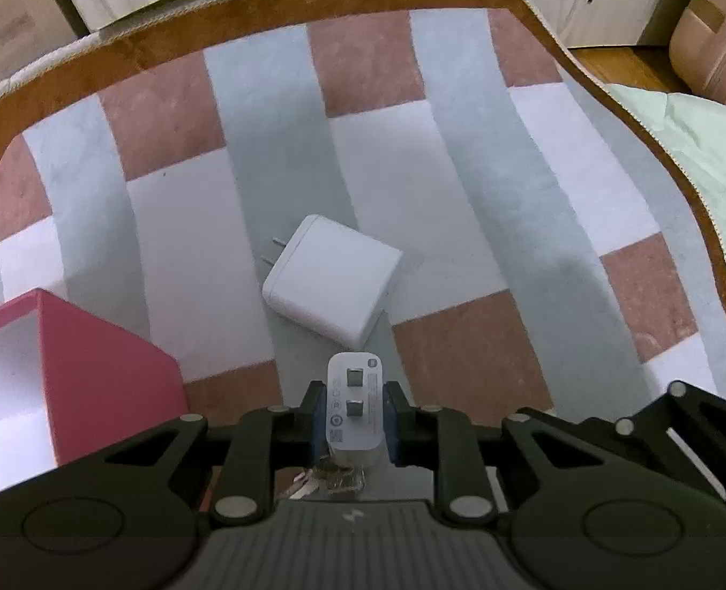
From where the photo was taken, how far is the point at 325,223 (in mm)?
204

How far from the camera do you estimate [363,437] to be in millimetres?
143

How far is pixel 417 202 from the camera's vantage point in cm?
23.3

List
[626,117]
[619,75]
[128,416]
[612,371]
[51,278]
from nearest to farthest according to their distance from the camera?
1. [128,416]
2. [612,371]
3. [51,278]
4. [626,117]
5. [619,75]

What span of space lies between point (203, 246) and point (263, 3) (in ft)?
0.498

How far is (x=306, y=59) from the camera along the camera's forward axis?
21.6 centimetres

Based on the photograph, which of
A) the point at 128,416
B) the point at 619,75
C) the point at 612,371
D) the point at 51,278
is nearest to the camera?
the point at 128,416

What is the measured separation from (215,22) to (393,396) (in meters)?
0.220

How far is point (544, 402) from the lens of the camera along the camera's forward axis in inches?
7.45

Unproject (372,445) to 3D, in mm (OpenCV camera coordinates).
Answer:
(4, 56, 142)

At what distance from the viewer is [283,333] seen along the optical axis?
0.692 ft

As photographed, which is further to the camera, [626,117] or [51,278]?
[626,117]

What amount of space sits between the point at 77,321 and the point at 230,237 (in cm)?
11.5

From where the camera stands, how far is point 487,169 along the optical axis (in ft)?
0.779

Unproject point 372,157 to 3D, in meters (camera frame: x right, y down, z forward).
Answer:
(0.006, -0.085, 0.239)

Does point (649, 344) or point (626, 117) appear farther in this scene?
point (626, 117)

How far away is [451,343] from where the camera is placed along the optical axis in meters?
0.204

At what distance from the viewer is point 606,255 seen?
213mm

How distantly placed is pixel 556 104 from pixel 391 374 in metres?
0.229

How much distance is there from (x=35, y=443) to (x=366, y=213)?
0.268m

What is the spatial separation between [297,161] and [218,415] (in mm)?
156

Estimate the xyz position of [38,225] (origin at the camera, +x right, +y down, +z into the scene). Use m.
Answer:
(-0.231, -0.051, 0.214)
